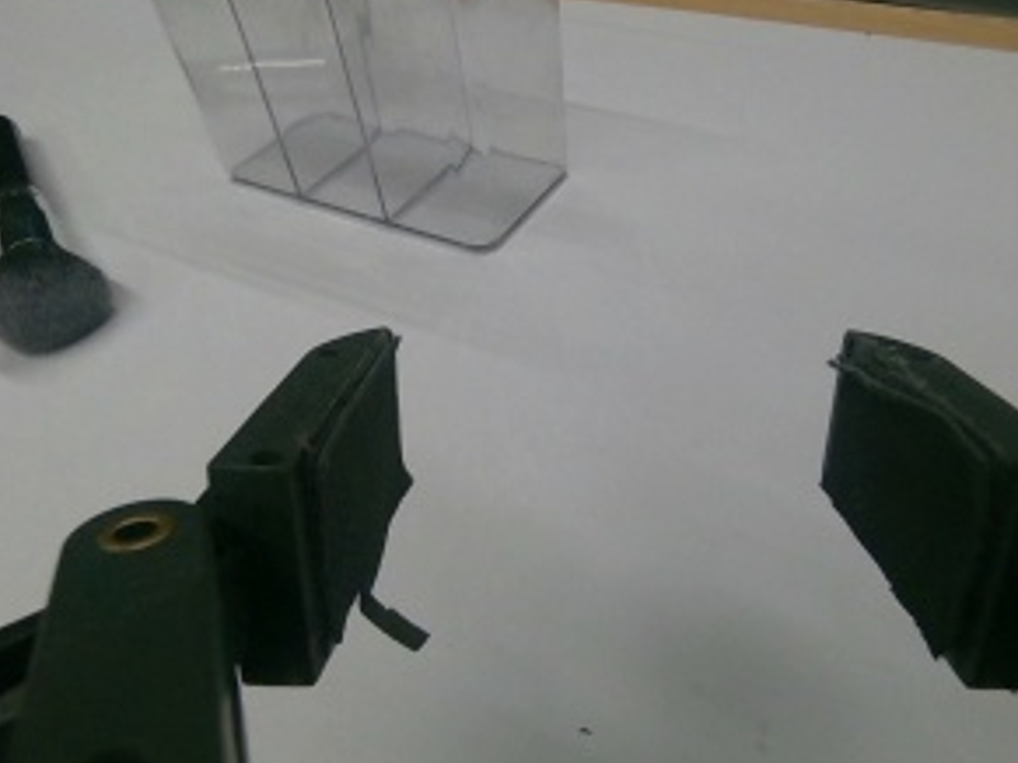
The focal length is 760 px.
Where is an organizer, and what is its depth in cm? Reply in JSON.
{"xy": [369, 54], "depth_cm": 21.6}
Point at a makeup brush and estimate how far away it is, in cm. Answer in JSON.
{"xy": [43, 288], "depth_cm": 23.0}
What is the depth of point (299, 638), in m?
0.07
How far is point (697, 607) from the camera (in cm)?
16.7
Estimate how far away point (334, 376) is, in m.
0.09
